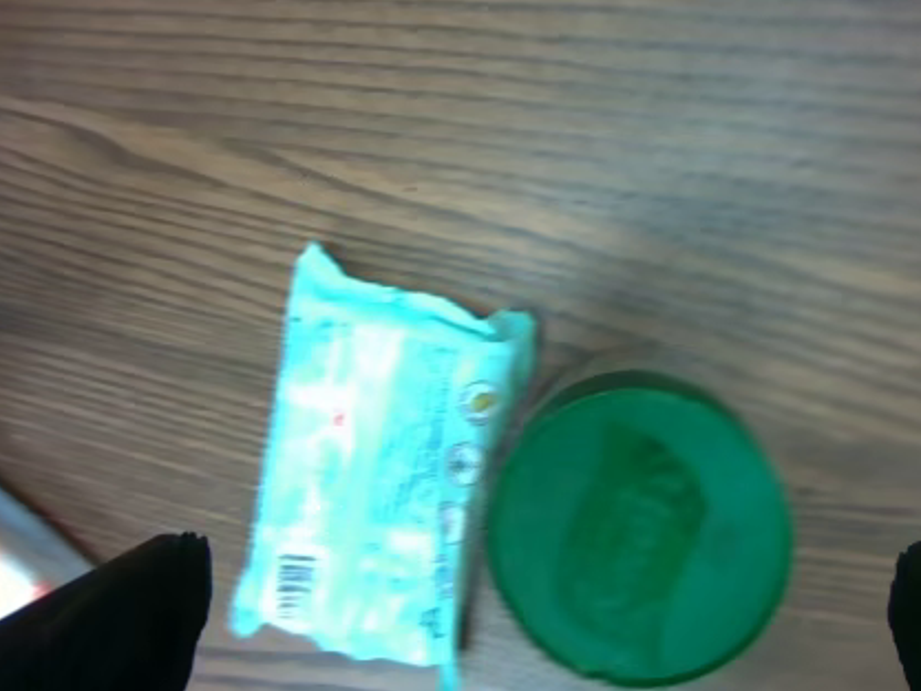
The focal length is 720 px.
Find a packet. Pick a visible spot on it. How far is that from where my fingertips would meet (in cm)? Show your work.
Where the fingertips would meet: pixel (551, 575), depth ~ 9.5 cm
Packet: pixel (405, 371), depth ~ 21.4 cm
Ahead = object depth - fingertip depth = 21.4 - 9.5 = 11.9 cm
Right of the fingertips ~ -4.4 cm
Down from the fingertips ~ -1.7 cm
Distance = sqrt(ahead**2 + right**2 + down**2) = sqrt(11.9**2 + (-4.4)**2 + (-1.7)**2) = 12.8 cm
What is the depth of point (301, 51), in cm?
23.9
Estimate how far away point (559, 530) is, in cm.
15.1
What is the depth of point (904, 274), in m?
0.225
